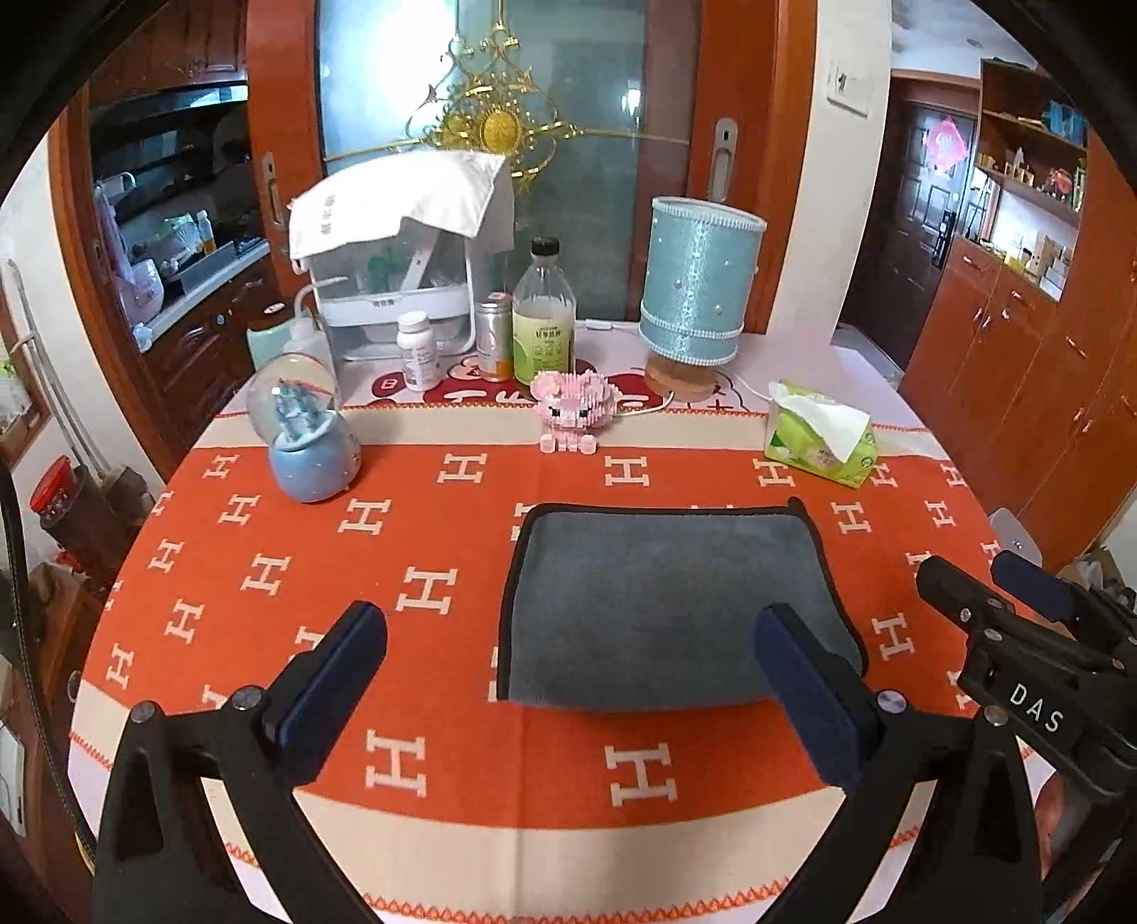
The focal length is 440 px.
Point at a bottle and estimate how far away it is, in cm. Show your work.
Position in the image: (542, 300)
Edges: (513, 311), (575, 311)
Size in pixels = 575 - 513 = 62 px
Actual size: about 6.9 cm
Distance from the camera = focal length * actual size / size in pixels = 440 * 6.9 / 62 = 49.0 cm
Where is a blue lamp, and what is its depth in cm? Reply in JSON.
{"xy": [704, 245], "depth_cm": 40.0}
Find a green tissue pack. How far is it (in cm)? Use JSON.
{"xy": [818, 434], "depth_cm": 40.5}
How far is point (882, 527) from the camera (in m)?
0.40
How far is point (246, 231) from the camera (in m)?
1.33
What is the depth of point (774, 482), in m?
0.45
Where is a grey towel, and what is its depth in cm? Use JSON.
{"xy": [625, 610], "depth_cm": 33.3}
